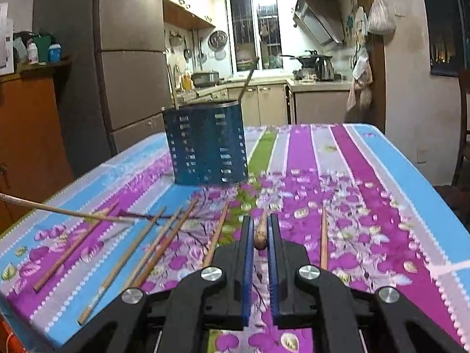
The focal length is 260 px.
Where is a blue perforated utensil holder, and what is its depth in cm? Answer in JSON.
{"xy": [204, 134], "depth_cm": 41.3}
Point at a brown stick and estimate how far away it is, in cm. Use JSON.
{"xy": [144, 232], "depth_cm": 31.8}
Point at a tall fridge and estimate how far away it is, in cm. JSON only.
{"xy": [100, 2], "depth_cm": 75.7}
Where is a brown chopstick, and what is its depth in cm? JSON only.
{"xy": [142, 277], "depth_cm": 23.4}
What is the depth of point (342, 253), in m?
0.258
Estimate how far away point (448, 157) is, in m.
1.534
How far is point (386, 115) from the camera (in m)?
1.462
